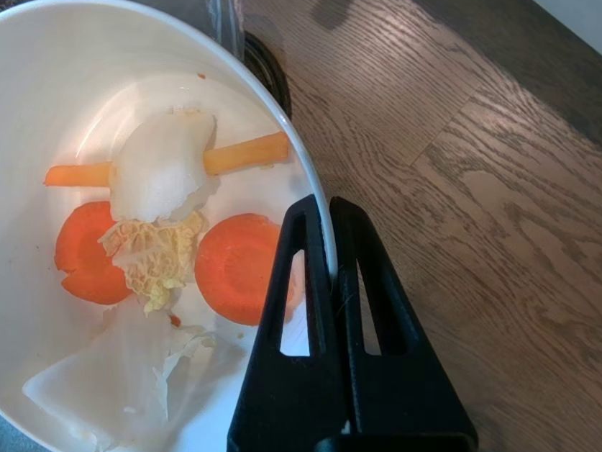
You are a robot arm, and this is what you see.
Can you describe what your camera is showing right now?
Black gripper fingers are at the rim of a white container holding orange slices, orange sticks and pale leafy pieces, with a wood-grain surface to the right.
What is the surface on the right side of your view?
It is a brown wood-grain surface, like a wooden floor.
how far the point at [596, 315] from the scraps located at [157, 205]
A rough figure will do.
~64 cm.
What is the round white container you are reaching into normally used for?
Holding food or other items
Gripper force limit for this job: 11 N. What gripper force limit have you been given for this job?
My gripper force limit for this job is 11 N.
